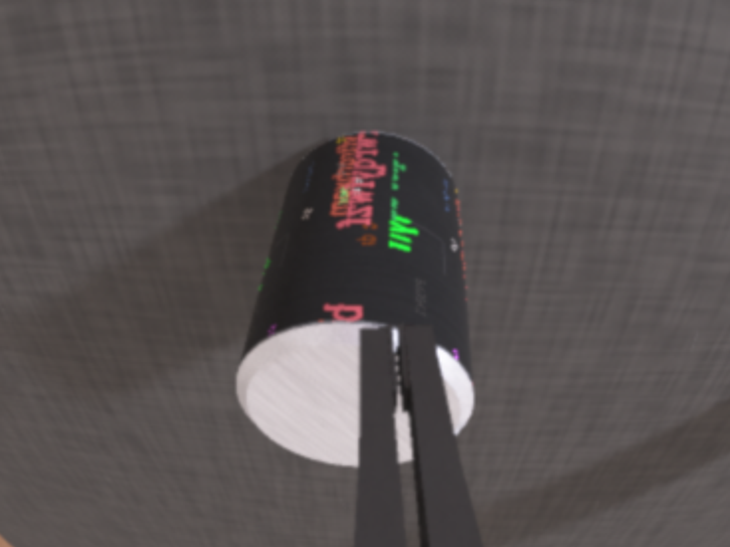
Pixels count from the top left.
Q: Pick the nearer of pixel (x=430, y=118) and the can at (x=347, y=277). Tell me briefly.
A: The can at (x=347, y=277).
Q: Need to know how much deeper pixel (x=585, y=357) is than pixel (x=603, y=122). Tell me briefly.
A: Around 9.8 centimetres, I think.
Q: How far does the camera sit from pixel (x=430, y=269)? Tell me briefly.
A: 18.9 centimetres from the camera.
Q: Has pixel (x=18, y=291) got more than 14 centimetres of space between it and the camera?
A: yes
Q: So how far away from us is pixel (x=559, y=182) in this picture? Tell me briefly.
A: About 25.2 centimetres from the camera.
